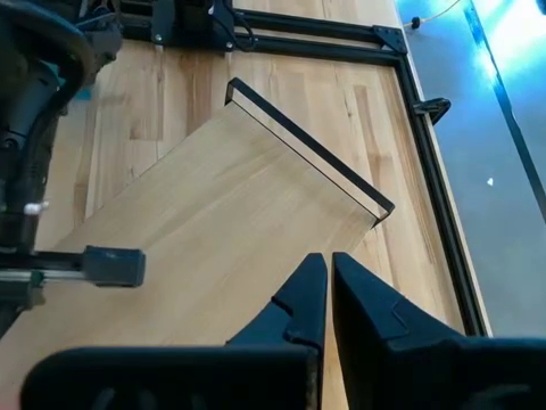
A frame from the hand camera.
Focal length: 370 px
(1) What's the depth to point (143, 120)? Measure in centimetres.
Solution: 52.9 centimetres.
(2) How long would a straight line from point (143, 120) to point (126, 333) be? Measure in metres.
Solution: 0.331 metres.
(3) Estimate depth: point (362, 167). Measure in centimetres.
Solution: 57.5 centimetres.
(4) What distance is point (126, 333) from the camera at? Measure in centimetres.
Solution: 29.0 centimetres.
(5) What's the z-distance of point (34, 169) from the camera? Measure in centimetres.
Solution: 22.2 centimetres.
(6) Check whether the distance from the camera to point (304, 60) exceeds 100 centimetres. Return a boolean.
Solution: False
